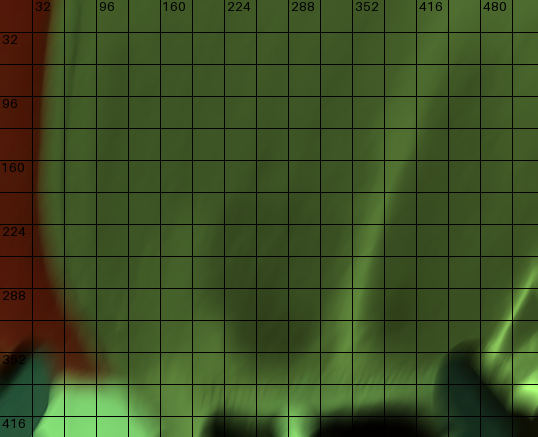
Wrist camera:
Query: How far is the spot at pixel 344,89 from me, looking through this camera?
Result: 12.3cm
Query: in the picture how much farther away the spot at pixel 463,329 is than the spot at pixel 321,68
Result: 4.1cm
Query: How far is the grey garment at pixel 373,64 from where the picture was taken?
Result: 12.2cm
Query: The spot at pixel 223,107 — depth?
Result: 11.8cm
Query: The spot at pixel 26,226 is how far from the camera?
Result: 12.5cm
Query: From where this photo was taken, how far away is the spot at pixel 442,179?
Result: 14.7cm
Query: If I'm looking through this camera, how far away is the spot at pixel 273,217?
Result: 13.3cm
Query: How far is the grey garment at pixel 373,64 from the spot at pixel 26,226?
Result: 11.1cm
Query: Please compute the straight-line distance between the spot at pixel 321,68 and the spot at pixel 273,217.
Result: 4.4cm
